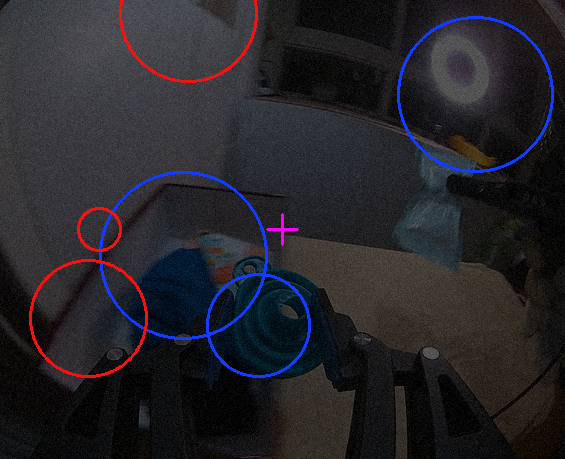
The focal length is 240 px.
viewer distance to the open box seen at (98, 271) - 6.9 inches
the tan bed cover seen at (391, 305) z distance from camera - 12.3 inches
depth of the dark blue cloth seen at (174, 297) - 7.4 inches
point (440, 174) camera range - 7.1 inches
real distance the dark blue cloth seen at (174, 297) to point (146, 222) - 5.5 inches
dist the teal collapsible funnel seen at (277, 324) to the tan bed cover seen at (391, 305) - 10.8 inches
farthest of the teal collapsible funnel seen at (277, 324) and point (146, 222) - point (146, 222)
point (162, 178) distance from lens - 12.3 inches
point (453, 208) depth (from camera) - 6.8 inches
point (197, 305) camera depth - 7.6 inches
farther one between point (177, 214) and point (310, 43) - point (310, 43)
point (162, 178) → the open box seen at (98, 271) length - 7.1 inches
